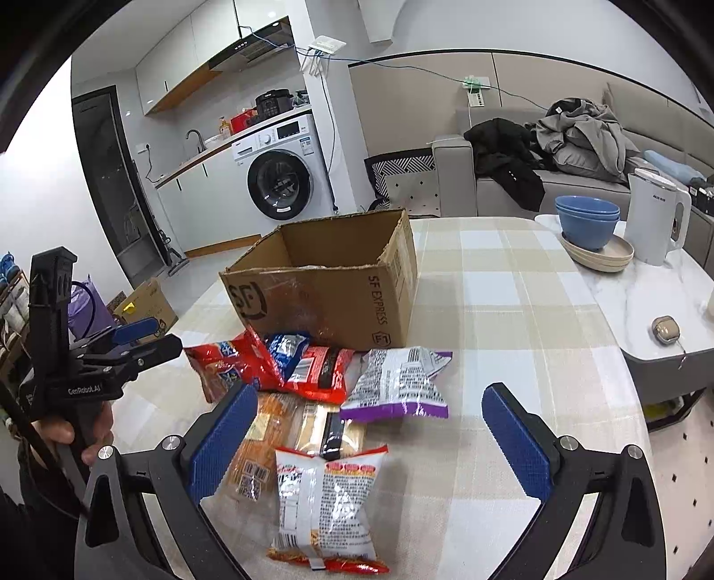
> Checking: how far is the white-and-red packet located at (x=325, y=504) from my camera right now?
6.0 in
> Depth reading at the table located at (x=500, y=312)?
12.8 in
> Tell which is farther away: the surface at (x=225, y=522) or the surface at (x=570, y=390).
The surface at (x=570, y=390)
